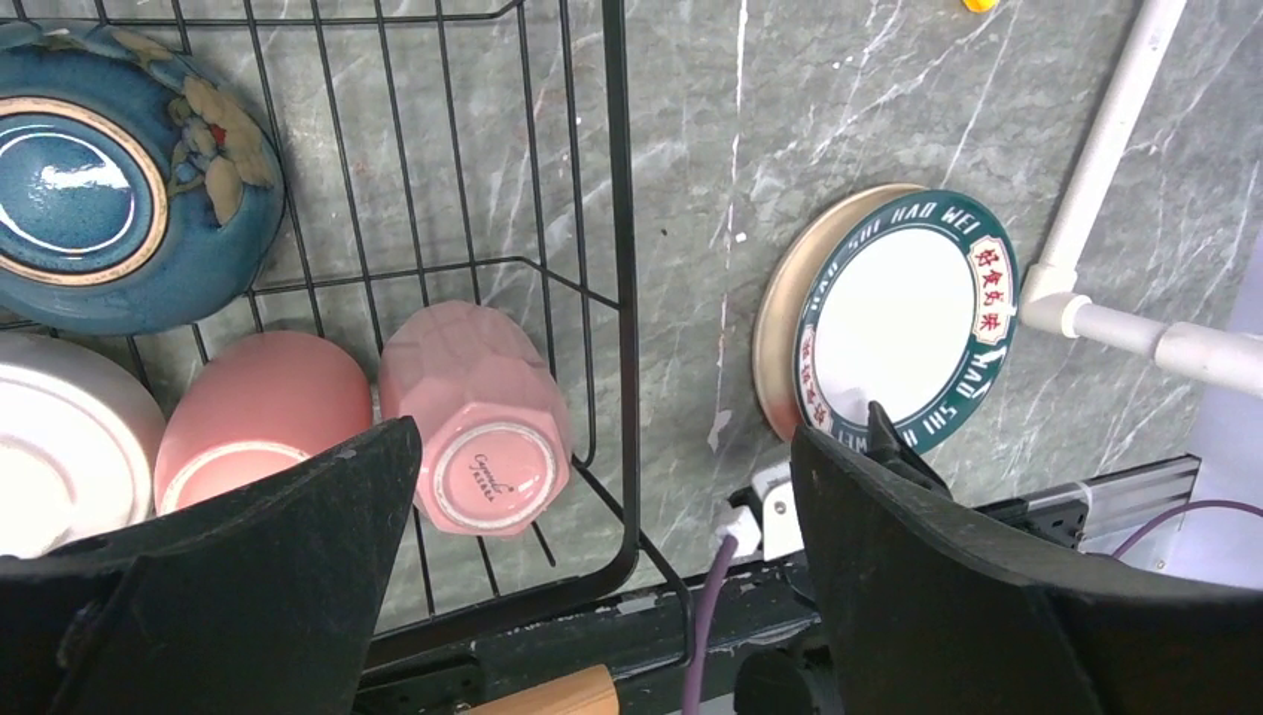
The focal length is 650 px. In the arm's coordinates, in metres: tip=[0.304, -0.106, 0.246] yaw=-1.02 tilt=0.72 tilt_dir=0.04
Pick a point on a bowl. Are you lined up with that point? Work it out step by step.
Bowl: pixel (142, 194)
Where the gripper would land, going straight down: (453, 286)
Error right in the picture ≈ -0.115 m
Error up in the picture ≈ 0.052 m
Picture right, in the arm's axes = (cos(yaw), sin(yaw)) = (cos(-1.02), sin(-1.02)) = (0.523, -0.852)
Picture up, in the arm's axes = (-sin(yaw), cos(yaw)) = (0.852, 0.523)
Move = error right * picture right + error up * picture up = -0.115 * (0.523, -0.852) + 0.052 * (0.852, 0.523) = (-0.016, 0.125) m
Goal = tip + move = (0.304, -0.106) + (-0.016, 0.125) = (0.288, 0.019) m
Length of the move = sqrt((-0.016)^2 + 0.125^2) = 0.126 m
Lined up (within 0.02 m)? 0.126 >= 0.02, so no
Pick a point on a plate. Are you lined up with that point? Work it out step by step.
Plate: pixel (909, 312)
Where the gripper would land, going straight down: (453, 286)
Error right in the picture ≈ 0.326 m
Error up in the picture ≈ -0.035 m
Picture right, in the arm's axes = (cos(yaw), sin(yaw)) = (cos(-1.02), sin(-1.02)) = (0.523, -0.852)
Picture up, in the arm's axes = (-sin(yaw), cos(yaw)) = (0.852, 0.523)
Move = error right * picture right + error up * picture up = 0.326 * (0.523, -0.852) + (-0.035) * (0.852, 0.523) = (0.141, -0.296) m
Goal = tip + move = (0.304, -0.106) + (0.141, -0.296) = (0.445, -0.402) m
Length of the move = sqrt(0.141^2 + (-0.296)^2) = 0.328 m
Lined up (within 0.02 m)? 0.328 >= 0.02, so no
